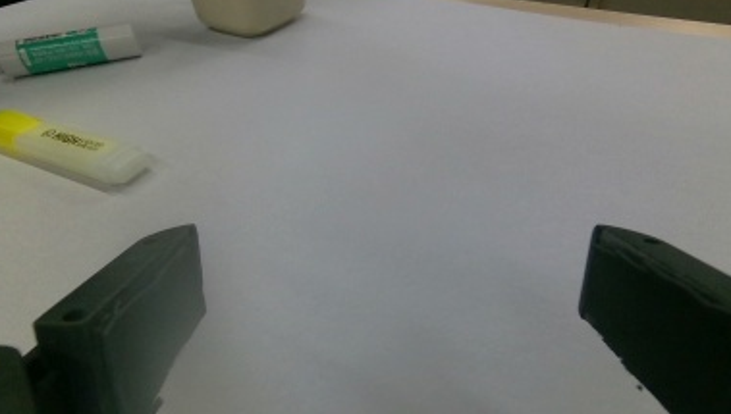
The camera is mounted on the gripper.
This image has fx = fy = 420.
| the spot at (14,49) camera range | 300 millimetres. |
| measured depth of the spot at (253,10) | 337 millimetres. |
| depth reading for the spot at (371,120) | 249 millimetres. |
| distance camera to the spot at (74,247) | 181 millimetres. |
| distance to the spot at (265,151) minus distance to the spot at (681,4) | -971 millimetres. |
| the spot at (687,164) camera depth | 208 millimetres. |
